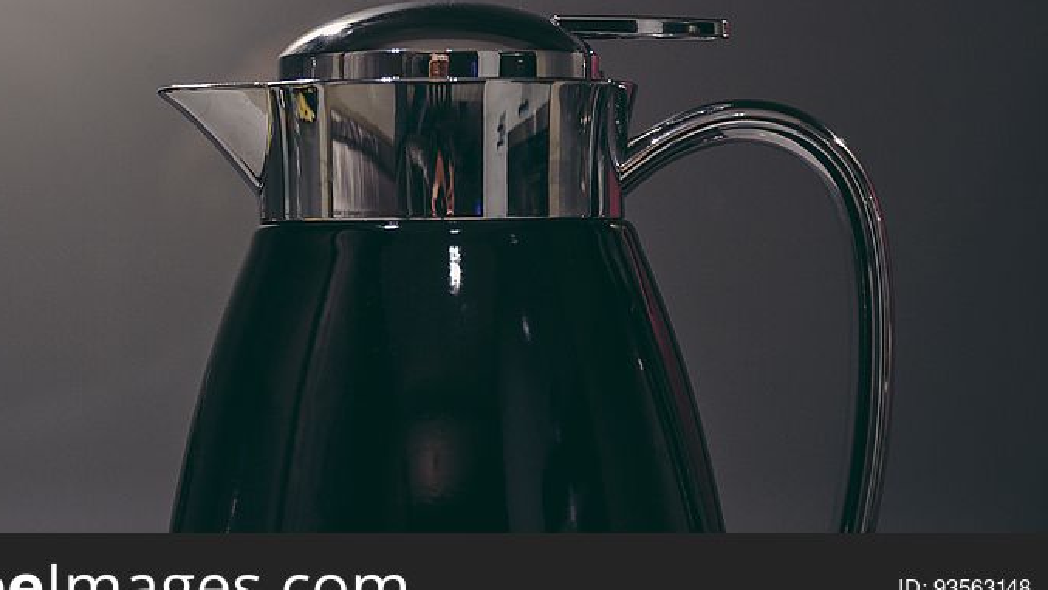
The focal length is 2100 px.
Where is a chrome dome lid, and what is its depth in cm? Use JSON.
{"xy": [471, 41], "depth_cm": 50.6}
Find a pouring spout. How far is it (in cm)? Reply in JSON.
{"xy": [229, 123], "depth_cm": 53.9}
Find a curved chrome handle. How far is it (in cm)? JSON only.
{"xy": [864, 243], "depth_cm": 53.4}
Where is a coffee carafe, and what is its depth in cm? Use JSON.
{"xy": [476, 287], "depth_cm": 48.7}
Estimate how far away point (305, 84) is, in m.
0.508
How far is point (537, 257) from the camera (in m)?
0.494
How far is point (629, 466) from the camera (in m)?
0.488
